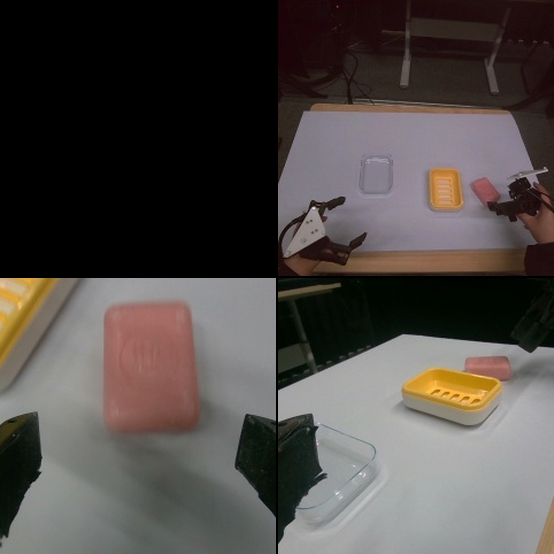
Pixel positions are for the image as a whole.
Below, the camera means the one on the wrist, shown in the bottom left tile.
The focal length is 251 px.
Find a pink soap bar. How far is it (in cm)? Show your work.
Pixel: (151, 367)
Endpoints: (149, 302), (153, 431)
Apparent span = √((153 - 149)² + (431 - 302)²) = 129 px
Real span ≈ 7.6 cm
Depth = focal length · real span / apparent span = 251 · 7.6 / 129 = 14.8 cm
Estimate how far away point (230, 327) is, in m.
0.169
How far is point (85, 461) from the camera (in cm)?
16.1
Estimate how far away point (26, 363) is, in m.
0.179
